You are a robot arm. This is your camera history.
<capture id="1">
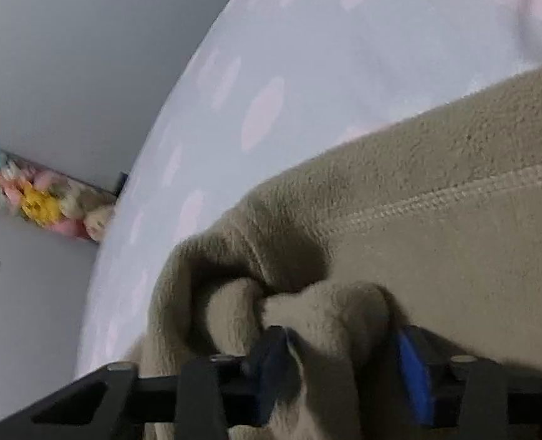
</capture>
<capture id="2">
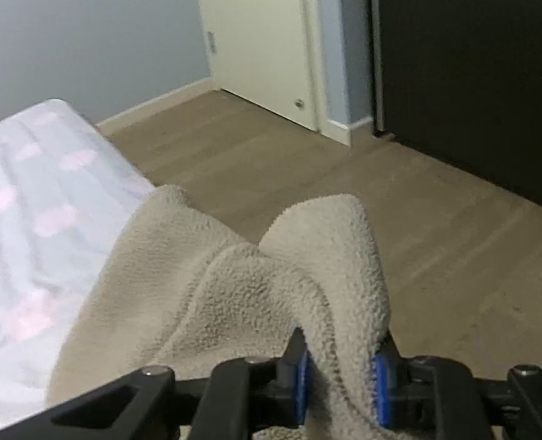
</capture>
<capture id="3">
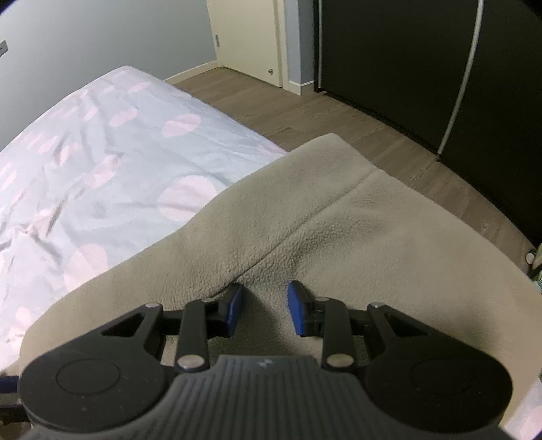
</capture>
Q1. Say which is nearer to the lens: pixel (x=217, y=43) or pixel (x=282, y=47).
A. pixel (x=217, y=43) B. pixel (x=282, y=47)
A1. B

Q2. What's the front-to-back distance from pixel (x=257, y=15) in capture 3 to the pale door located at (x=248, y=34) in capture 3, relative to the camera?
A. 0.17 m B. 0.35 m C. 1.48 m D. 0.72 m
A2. A

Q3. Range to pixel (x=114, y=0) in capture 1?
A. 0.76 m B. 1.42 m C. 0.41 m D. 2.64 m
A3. B

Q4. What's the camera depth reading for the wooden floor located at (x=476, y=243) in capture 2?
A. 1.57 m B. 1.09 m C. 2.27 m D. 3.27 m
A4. B

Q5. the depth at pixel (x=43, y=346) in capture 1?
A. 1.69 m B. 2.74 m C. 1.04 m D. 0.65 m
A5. A

